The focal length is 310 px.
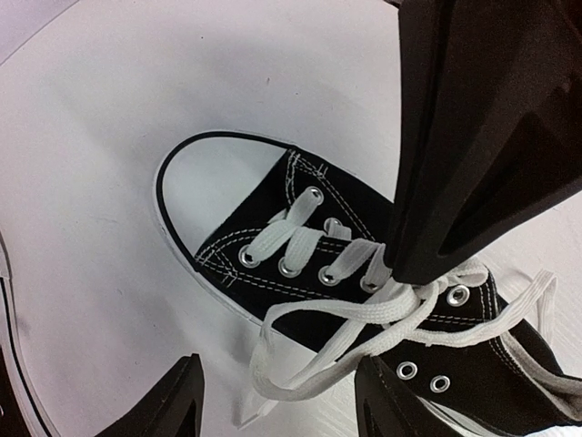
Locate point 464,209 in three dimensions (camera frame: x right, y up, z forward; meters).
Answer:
(0.053, 0.001, 0.080)

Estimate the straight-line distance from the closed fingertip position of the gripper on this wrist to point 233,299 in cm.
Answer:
4.6

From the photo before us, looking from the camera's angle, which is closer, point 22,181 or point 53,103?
point 22,181

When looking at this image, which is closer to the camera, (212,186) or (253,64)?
(212,186)

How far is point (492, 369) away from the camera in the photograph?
0.102 metres

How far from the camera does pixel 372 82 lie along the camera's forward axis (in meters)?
0.209

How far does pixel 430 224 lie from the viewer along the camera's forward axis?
0.233 ft

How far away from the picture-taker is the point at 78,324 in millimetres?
151

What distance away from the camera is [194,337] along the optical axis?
0.494 feet

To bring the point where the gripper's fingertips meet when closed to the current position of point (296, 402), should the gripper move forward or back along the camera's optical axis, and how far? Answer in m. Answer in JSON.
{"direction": "forward", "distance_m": 0.045}

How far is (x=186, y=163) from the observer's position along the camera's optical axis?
0.141 m

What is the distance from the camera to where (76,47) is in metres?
0.241

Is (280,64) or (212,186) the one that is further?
(280,64)

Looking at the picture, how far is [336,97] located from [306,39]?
0.068 meters

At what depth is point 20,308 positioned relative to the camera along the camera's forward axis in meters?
0.153

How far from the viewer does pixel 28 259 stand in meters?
0.165

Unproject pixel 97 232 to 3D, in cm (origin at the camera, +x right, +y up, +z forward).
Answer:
(-11.7, -1.2, 17.2)

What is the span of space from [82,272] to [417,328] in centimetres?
18.5

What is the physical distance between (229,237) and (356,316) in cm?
6.0

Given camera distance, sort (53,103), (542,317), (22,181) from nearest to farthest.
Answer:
(542,317)
(22,181)
(53,103)

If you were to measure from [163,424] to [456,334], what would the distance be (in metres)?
0.102

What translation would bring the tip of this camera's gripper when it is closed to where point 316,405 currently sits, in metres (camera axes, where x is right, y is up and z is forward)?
(0.017, -0.047, 0.044)

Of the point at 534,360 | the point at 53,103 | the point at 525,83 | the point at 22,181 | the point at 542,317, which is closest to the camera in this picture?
the point at 525,83

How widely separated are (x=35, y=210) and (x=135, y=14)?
221 mm

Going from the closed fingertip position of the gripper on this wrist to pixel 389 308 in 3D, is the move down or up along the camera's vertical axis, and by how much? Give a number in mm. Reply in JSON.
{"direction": "up", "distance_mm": 21}

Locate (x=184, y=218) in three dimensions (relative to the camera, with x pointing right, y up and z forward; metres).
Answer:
(-0.044, -0.003, 0.133)

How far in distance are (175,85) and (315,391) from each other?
21.7 cm
